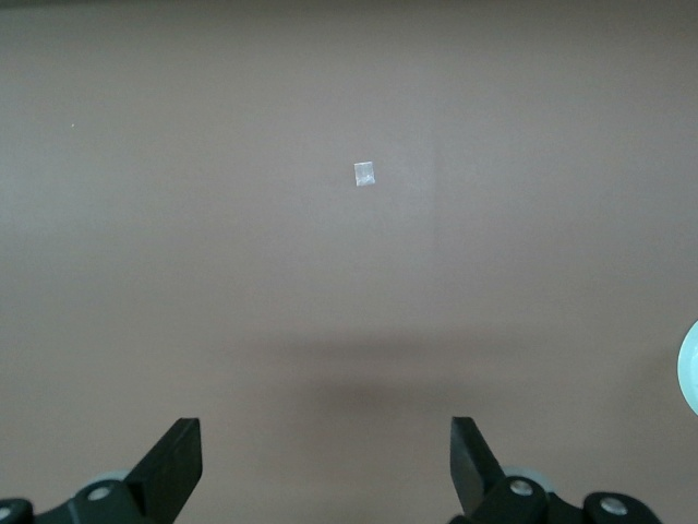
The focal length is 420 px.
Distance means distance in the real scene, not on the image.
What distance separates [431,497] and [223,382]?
1.071 feet

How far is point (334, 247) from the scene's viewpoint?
0.565 metres

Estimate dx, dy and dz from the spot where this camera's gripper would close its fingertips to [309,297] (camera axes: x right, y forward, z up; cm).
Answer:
(-4.8, 40.8, 2.1)

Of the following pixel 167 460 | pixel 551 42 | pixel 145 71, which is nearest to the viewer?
pixel 167 460

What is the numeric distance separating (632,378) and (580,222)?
0.212m

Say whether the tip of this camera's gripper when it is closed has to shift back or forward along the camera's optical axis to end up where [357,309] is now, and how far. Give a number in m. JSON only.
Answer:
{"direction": "forward", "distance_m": 0.403}

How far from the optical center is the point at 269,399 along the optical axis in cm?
58.5

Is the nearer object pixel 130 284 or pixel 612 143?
pixel 612 143

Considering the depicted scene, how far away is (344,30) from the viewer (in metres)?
0.549

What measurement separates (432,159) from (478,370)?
0.282 m

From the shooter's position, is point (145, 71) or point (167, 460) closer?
point (167, 460)

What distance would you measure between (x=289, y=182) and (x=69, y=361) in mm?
416

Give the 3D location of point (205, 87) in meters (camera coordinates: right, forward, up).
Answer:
(-0.199, 0.570, 0.242)

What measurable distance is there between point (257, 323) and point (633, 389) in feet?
1.639

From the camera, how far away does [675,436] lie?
53.8 centimetres

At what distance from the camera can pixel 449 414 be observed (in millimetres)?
563

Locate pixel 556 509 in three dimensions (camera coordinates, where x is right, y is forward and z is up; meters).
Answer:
(0.050, 0.102, -0.059)

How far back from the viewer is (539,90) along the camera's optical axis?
53.0cm

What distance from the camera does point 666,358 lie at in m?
0.534

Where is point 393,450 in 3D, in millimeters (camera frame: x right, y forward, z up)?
(55, 573, -249)

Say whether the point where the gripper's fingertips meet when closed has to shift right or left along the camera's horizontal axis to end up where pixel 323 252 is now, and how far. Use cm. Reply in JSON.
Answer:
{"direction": "left", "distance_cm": 2.8}

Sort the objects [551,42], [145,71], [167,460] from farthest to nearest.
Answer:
[145,71]
[551,42]
[167,460]

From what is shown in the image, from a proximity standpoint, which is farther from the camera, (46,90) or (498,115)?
(46,90)

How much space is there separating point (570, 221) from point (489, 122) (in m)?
0.163

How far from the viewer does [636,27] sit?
0.515 m

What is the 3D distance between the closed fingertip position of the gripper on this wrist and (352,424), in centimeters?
43.9

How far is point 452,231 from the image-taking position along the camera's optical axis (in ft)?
1.804
